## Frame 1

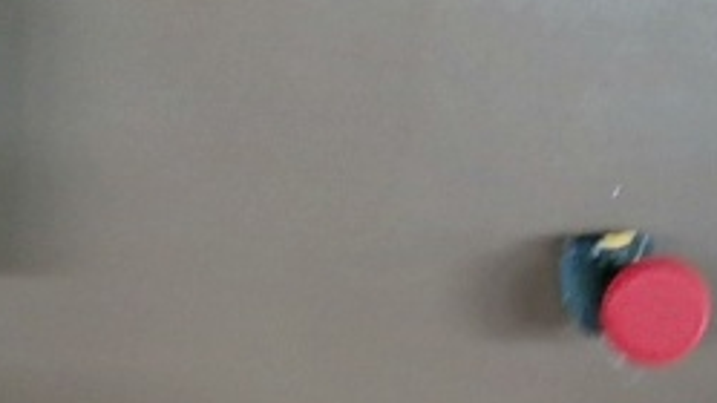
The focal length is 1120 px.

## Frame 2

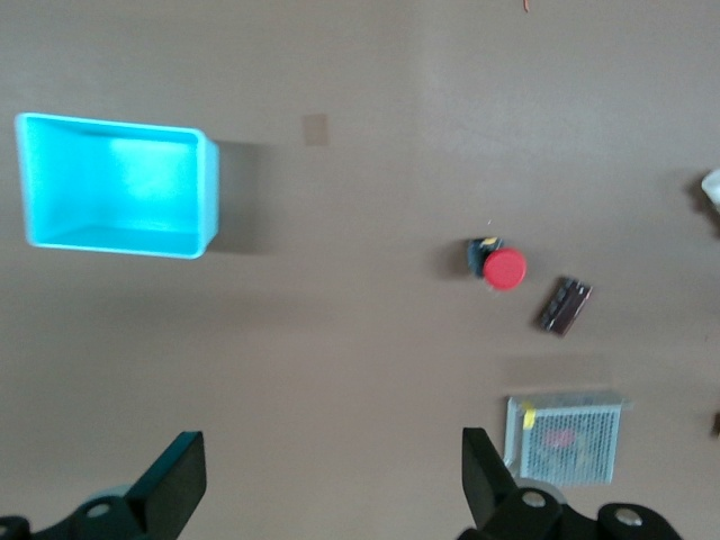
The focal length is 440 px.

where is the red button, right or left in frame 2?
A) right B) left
A

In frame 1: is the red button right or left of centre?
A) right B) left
A

